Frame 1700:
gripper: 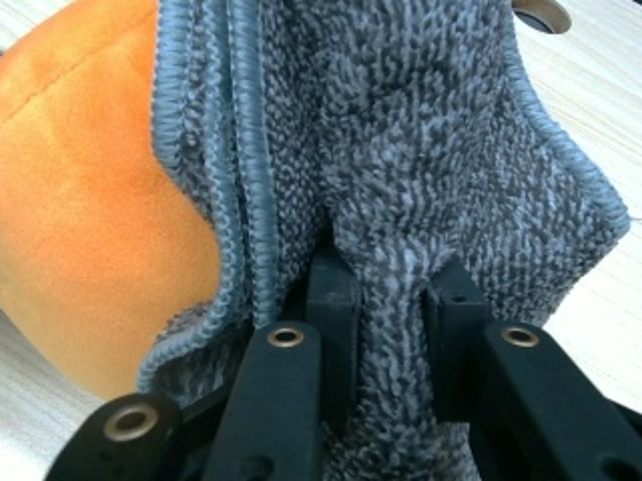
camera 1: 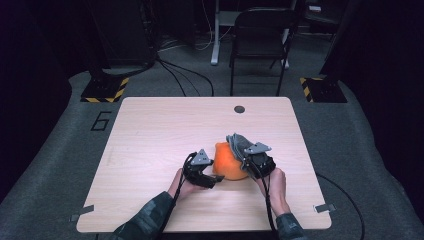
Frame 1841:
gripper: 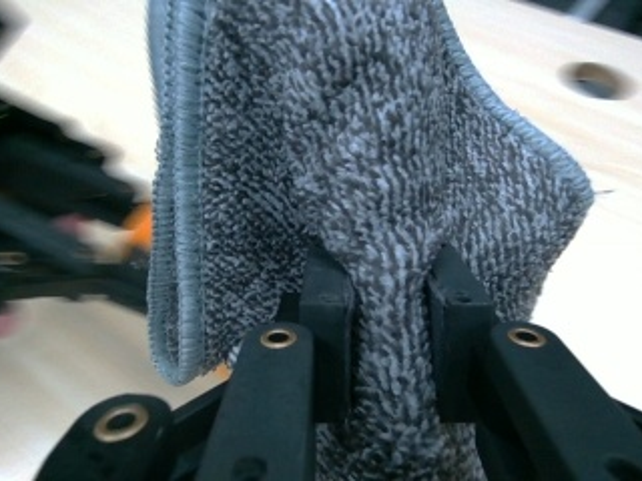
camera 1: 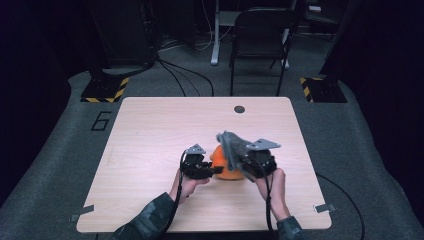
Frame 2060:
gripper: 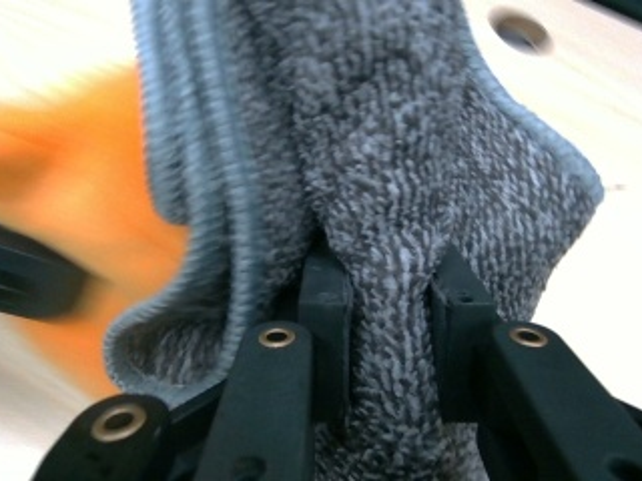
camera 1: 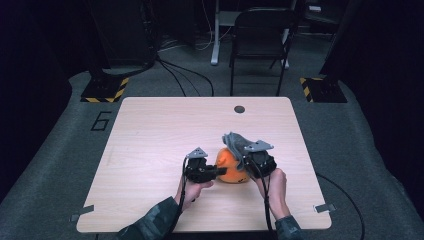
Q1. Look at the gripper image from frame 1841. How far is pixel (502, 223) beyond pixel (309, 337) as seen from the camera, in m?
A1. 0.027 metres

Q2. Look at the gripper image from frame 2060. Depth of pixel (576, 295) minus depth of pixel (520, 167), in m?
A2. 0.143 metres

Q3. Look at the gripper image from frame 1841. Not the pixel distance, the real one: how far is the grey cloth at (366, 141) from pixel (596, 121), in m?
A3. 0.327 metres

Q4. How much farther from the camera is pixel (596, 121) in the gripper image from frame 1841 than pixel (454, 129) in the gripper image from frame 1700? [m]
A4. 0.247 metres

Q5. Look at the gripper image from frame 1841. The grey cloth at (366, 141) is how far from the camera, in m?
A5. 0.081 metres

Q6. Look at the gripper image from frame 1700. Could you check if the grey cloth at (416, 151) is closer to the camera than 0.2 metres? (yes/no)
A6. Yes

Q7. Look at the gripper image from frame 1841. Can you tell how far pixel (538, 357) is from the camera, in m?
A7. 0.063 metres

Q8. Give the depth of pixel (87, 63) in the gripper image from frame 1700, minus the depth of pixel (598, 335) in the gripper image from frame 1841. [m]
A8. -0.139 metres

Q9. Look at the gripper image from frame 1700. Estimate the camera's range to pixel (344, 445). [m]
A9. 0.080 metres

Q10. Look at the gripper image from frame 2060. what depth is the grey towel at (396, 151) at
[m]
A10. 0.079 metres

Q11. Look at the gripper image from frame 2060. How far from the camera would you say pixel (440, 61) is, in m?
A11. 0.078 metres

